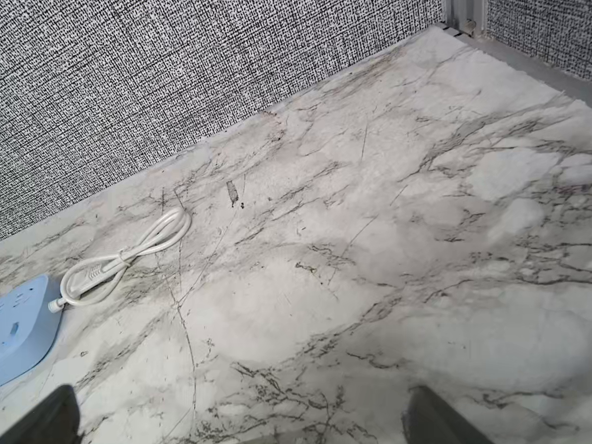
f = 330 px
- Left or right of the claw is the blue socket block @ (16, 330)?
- left
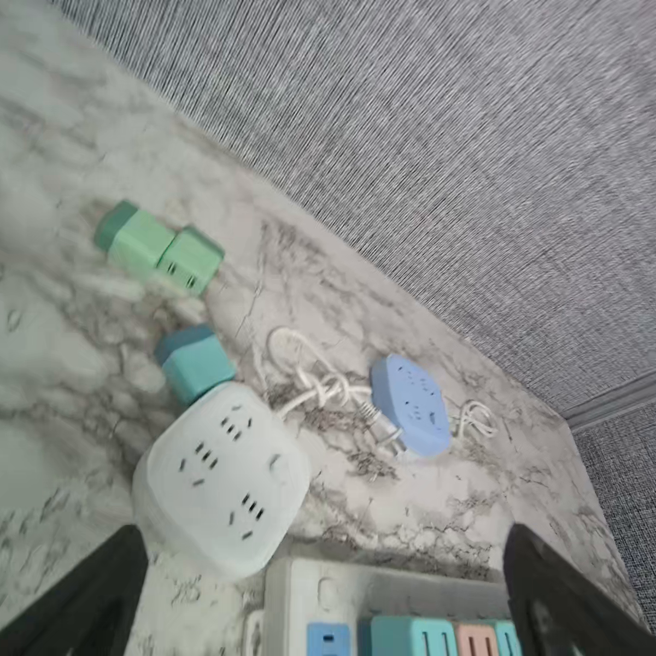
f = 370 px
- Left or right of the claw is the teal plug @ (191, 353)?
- left
